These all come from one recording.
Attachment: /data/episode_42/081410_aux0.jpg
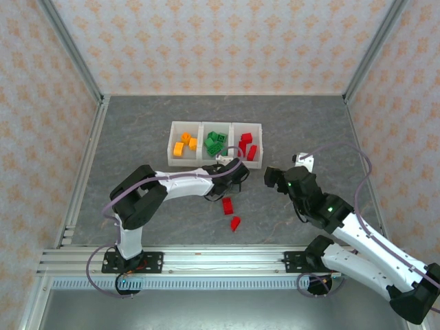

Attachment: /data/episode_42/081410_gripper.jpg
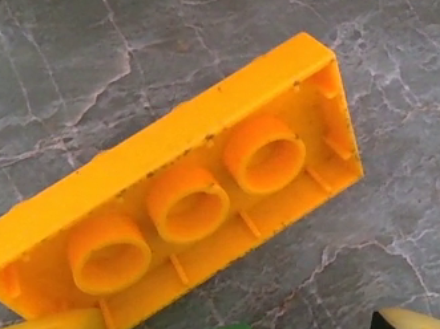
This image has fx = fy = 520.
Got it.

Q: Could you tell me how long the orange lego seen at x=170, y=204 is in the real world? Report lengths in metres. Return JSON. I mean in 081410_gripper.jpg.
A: {"answer_m": 0.064}
